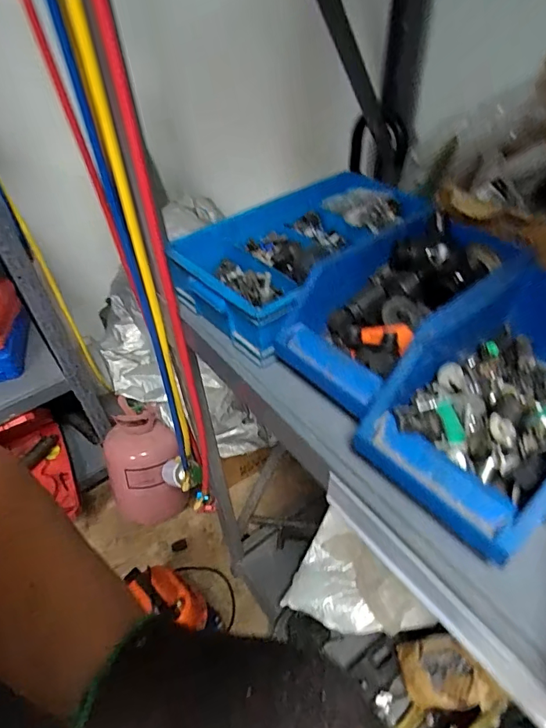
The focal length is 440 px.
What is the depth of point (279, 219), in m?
0.56
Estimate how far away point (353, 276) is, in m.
0.43
